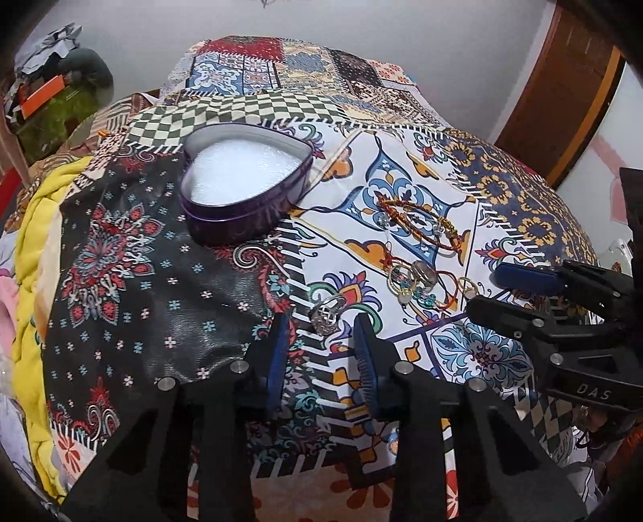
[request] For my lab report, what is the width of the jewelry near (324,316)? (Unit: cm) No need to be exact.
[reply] 2 cm.
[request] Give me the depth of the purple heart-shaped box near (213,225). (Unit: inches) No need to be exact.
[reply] 5 in.
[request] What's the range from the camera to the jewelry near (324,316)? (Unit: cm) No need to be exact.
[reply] 13 cm.
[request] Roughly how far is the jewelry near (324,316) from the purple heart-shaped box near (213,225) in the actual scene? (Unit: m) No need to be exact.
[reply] 0.08 m.
